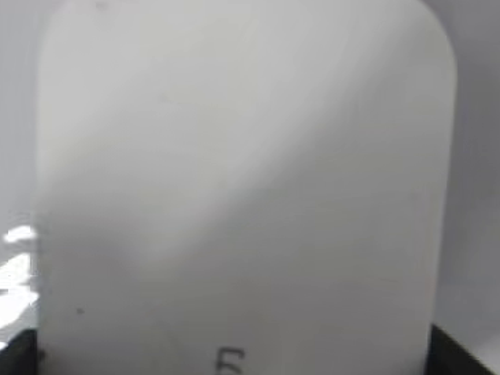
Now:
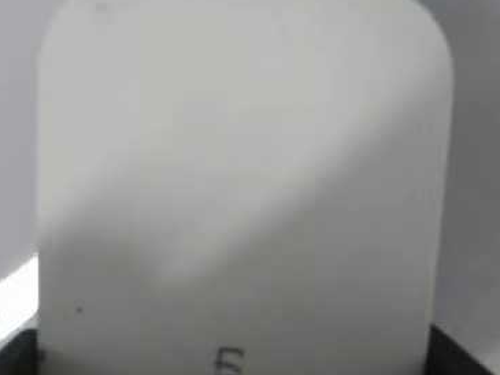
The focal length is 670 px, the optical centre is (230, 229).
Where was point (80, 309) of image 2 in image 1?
moved
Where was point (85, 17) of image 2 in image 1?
moved
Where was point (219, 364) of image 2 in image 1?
moved
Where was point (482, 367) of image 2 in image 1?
on the gripper
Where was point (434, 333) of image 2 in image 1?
on the gripper
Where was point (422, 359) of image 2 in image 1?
on the gripper
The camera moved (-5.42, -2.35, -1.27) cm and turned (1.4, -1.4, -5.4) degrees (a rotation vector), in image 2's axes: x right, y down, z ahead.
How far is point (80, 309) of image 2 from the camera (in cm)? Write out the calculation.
Match in image 1: it moved, so can't triangulate
Depth ≈ 10.1 cm
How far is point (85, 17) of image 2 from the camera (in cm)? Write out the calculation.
Match in image 1: it moved, so can't triangulate
Depth ≈ 9.6 cm
